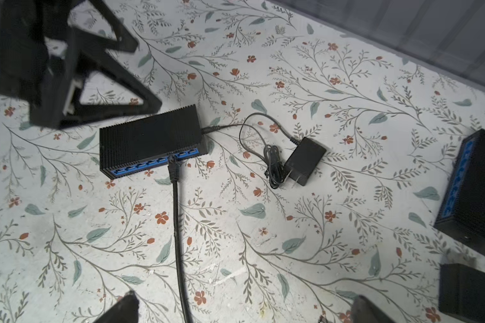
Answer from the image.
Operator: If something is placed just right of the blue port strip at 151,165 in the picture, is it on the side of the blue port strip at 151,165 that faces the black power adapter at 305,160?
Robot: Yes
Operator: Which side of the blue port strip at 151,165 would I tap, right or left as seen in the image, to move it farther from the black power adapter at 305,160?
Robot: Right
